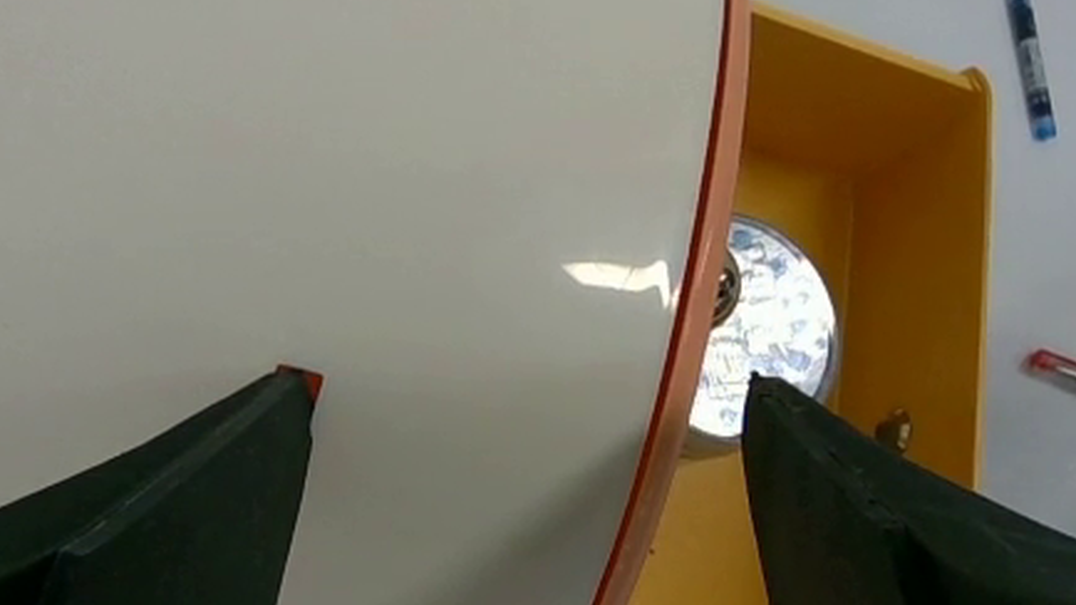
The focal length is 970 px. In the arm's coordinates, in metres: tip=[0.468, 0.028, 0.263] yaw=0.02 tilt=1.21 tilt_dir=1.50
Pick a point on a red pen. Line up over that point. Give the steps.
Red pen: pixel (1042, 363)
Going straight down, the gripper lands at: (515, 399)
Offset right in the picture ≈ 0.325 m
Offset up in the picture ≈ 0.085 m
Picture right, in the arm's axes = (cos(yaw), sin(yaw)) = (cos(0.02), sin(0.02)) = (1.000, 0.020)
Picture up, in the arm's axes = (-sin(yaw), cos(yaw)) = (-0.020, 1.000)
Move = offset right × picture right + offset up × picture up = 0.325 × (1.000, 0.020) + 0.085 × (-0.020, 1.000) = (0.323, 0.092) m
Goal = tip + move = (0.468, 0.028) + (0.323, 0.092) = (0.791, 0.120) m
Distance to move = √(0.323² + 0.092²) = 0.336 m
Lined up already (within 0.02 m)? 0.336 ≥ 0.02, so no
